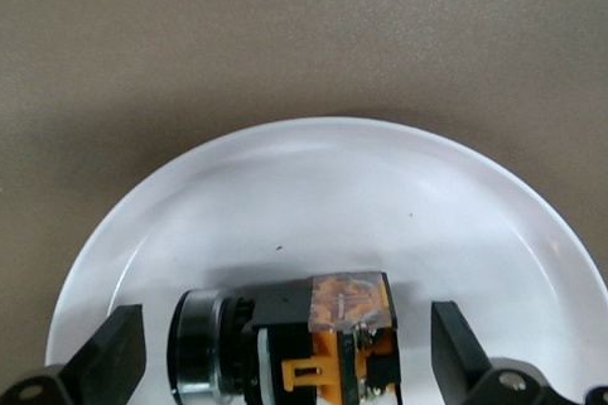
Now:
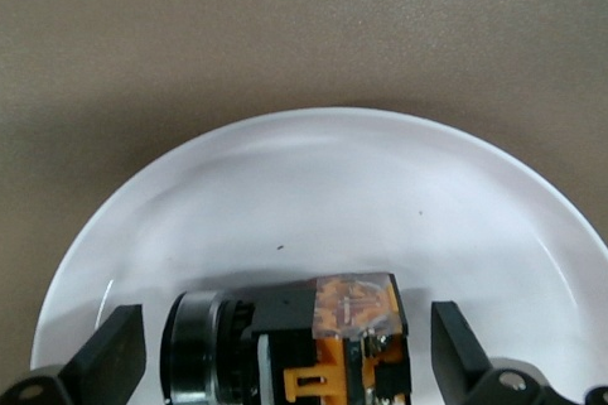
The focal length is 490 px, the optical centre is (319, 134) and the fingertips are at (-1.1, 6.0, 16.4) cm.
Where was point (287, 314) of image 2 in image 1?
[286, 310]
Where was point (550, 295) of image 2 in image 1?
[535, 293]
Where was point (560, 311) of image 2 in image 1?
[544, 307]
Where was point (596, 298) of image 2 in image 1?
[576, 295]
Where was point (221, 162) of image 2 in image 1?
[223, 168]
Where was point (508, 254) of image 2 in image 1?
[494, 254]
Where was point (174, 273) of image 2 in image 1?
[180, 272]
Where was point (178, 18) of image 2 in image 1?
[182, 33]
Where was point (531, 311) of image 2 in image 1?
[516, 307]
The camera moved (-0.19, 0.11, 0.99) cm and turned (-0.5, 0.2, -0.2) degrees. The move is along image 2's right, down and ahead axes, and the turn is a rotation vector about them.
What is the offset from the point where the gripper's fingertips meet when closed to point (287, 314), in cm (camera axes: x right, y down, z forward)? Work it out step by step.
Same point in image 1: (286, 310)
Lens distortion: small
With the camera's turn undone = (286, 310) rotated by (0.5, -0.2, 0.2) degrees = (284, 305)
Disparity in y = 305 - 314 = -9 px, too small to triangulate
Depth ≈ 13.4 cm
Right of the camera = (x - centre x) * depth / focal length = (287 - 319) * 13.4 / 490 = -0.9 cm
Down from the camera = (y - centre y) * depth / focal length = (314 - 134) * 13.4 / 490 = 4.9 cm
Offset = (right, down, depth) - fingertips = (-0.9, 4.9, 13.4) - (-1.1, 6.0, 16.4) = (0.2, -1.1, -3.0) cm
If I closed now, would that point be between the fingertips? maybe
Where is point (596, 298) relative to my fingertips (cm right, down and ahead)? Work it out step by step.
Same point in image 1: (576, 295)
Lens distortion: small
With the camera's turn undone = (576, 295) rotated by (0.5, -0.2, 0.2) degrees = (573, 291)
Disparity in x = 573 - 596 = -23 px
Pixels from centre = 573 - 319 = 254 px
Depth = (focal length * move right - pixels from centre * move ahead) / disparity = (490 * (-0.19) - 254 * 0.99) / (-23) = (-93.1 - 251.46) / (-23) = -344.56 / (-23) = 15.0 cm
Right of the camera = (x - centre x) * depth / focal length = (596 - 319) * 15.0 / 490 = 8.5 cm
Down from the camera = (y - centre y) * depth / focal length = (298 - 134) * 15.0 / 490 = 5.0 cm
Offset = (right, down, depth) - fingertips = (8.5, 5.0, 15.0) - (-1.1, 6.0, 16.4) = (9.6, -1.0, -1.4) cm
If I closed now, would that point be between the fingertips? no
